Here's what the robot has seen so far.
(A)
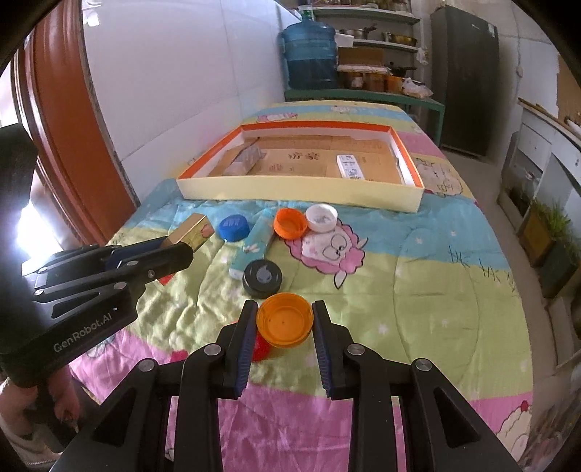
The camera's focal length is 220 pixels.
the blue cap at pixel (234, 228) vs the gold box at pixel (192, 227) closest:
The gold box
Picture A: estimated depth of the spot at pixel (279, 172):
29.5 cm
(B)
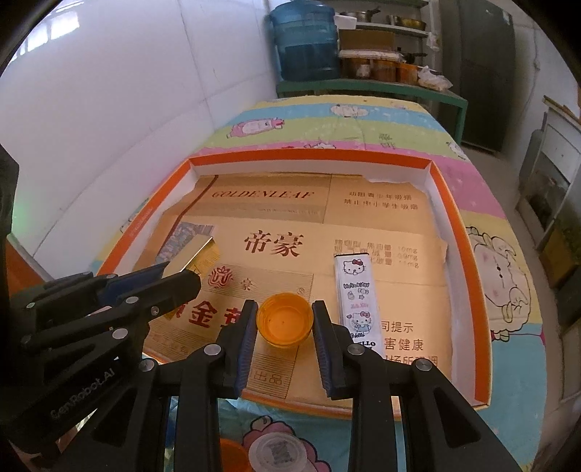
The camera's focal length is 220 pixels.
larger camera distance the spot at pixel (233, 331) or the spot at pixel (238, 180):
The spot at pixel (238, 180)
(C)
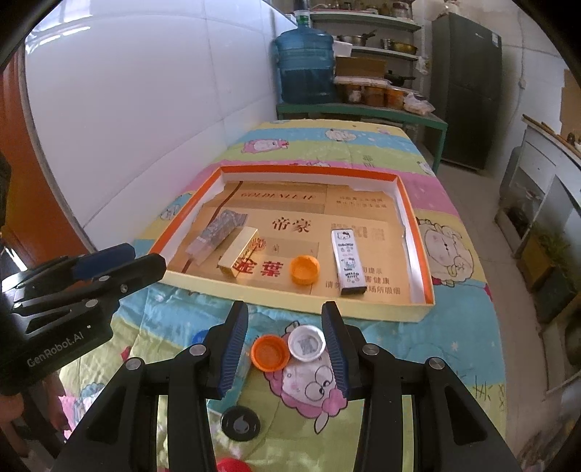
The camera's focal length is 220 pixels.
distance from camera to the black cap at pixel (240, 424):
12.1 cm
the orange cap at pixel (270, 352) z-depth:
16.5 cm
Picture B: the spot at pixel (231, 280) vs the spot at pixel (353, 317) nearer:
The spot at pixel (353, 317)
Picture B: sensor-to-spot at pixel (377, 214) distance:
18.5 cm
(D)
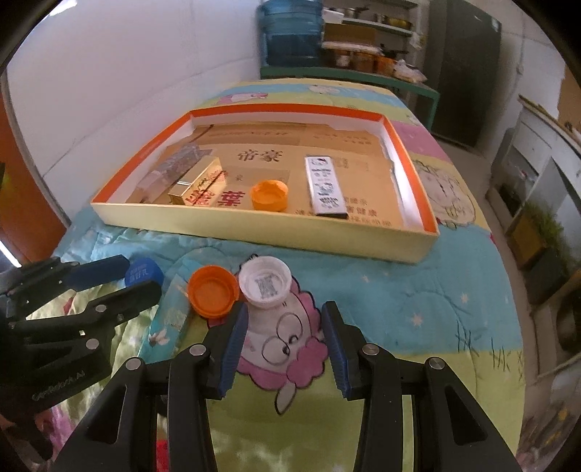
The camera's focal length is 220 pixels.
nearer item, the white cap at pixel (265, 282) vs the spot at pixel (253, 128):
The white cap at pixel (265, 282)
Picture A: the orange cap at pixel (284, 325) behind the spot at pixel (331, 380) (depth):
4.4 cm
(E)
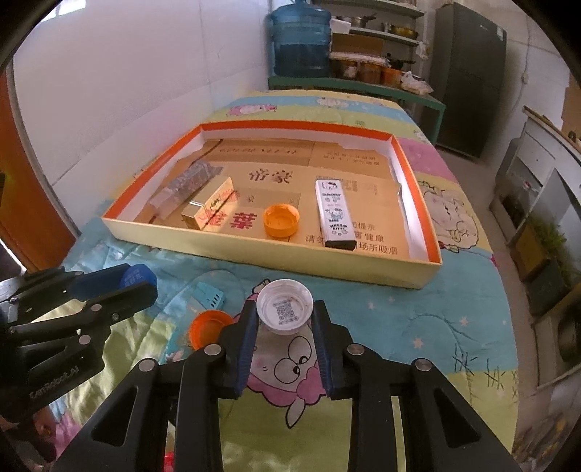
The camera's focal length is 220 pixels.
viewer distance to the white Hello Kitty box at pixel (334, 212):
18.2 cm
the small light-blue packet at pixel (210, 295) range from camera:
14.3 cm
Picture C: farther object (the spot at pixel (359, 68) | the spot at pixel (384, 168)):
The spot at pixel (359, 68)
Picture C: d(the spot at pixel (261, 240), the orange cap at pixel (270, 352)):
13.7 cm
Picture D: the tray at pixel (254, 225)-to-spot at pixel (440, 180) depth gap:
7.0 cm
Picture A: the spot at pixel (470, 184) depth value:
114.9 cm
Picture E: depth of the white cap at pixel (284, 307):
12.3 cm
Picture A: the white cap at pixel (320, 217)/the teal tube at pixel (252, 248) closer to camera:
The teal tube
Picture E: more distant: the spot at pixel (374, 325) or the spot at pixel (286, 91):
The spot at pixel (286, 91)
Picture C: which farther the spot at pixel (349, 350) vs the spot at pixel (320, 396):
The spot at pixel (320, 396)
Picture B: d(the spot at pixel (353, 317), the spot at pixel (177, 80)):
47.1 cm
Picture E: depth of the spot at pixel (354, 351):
7.7 cm
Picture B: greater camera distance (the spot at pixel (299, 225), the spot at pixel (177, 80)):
The spot at pixel (177, 80)
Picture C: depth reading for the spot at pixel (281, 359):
16.4 cm
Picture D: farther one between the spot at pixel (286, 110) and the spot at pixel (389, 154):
The spot at pixel (286, 110)
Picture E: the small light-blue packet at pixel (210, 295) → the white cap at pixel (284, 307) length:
5.4 cm
